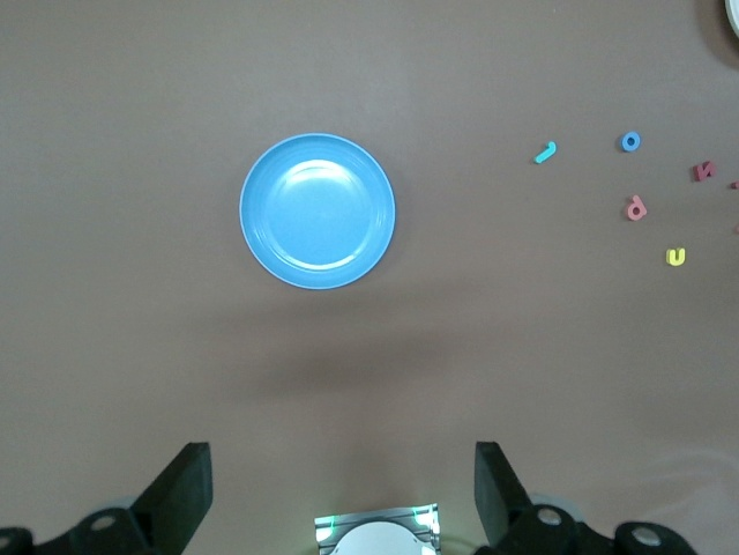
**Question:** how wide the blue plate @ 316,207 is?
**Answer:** I'd put it at 19.6 cm.

